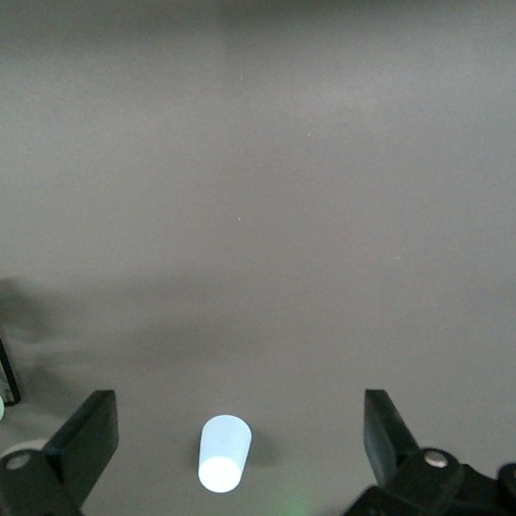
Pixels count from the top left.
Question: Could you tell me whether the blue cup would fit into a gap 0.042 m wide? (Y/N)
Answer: N

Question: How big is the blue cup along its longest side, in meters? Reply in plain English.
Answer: The longest side of the blue cup is approximately 0.104 m.

